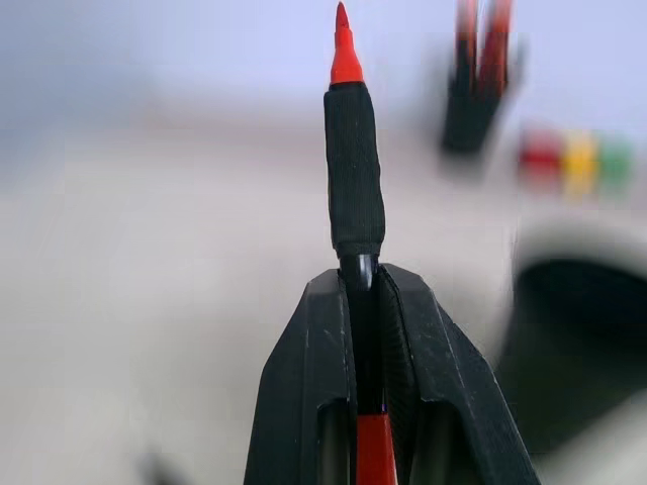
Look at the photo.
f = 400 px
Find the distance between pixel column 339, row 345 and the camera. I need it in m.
~0.067 meters
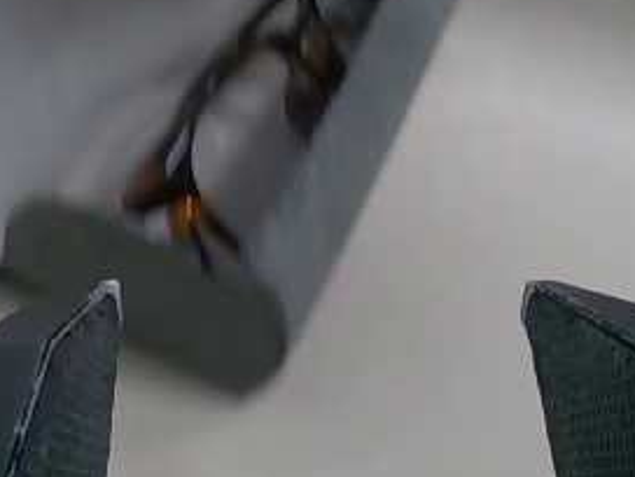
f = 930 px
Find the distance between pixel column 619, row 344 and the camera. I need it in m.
~0.083 meters
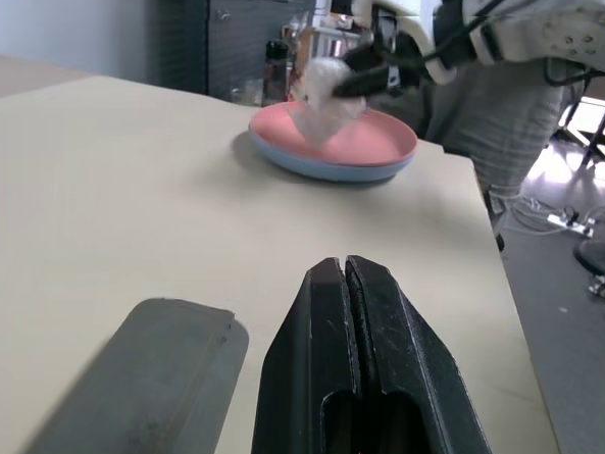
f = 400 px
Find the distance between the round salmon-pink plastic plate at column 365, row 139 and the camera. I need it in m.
~0.513 meters
